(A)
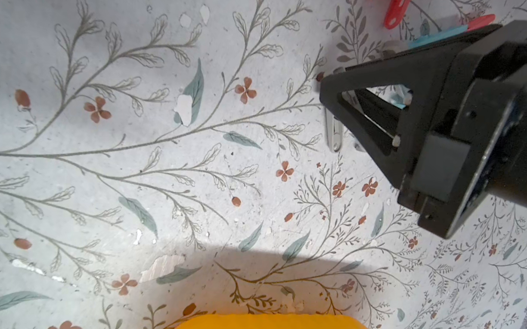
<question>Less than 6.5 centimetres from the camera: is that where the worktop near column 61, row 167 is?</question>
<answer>no</answer>
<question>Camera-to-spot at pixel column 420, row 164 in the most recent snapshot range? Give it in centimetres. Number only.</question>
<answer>13.5</answer>
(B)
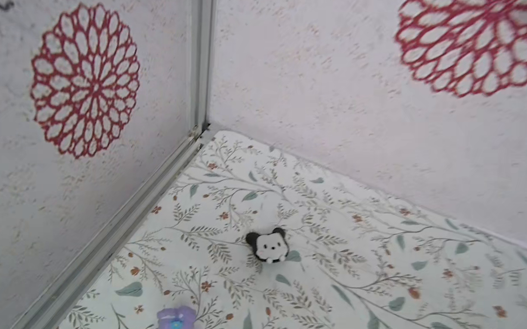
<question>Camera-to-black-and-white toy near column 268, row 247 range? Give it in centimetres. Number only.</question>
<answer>40.0</answer>
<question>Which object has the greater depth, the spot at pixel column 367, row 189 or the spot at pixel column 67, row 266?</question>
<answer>spot at pixel column 367, row 189</answer>
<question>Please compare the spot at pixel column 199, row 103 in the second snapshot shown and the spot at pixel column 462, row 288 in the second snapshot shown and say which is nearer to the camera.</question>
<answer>spot at pixel column 462, row 288 in the second snapshot shown</answer>
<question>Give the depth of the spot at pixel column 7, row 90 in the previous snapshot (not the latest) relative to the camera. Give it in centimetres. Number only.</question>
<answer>12.4</answer>
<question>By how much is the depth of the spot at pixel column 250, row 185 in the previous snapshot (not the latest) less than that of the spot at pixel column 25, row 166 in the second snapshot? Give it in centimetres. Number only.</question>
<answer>6.9</answer>
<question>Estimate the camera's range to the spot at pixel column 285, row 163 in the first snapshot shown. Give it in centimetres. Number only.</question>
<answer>21.3</answer>
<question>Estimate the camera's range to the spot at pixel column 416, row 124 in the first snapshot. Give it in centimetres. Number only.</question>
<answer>15.0</answer>
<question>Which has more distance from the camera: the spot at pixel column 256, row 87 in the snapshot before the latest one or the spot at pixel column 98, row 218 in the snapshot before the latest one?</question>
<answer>spot at pixel column 256, row 87 in the snapshot before the latest one</answer>
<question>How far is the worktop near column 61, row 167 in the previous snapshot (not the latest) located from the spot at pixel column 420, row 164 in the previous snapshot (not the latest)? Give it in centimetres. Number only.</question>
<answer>17.4</answer>
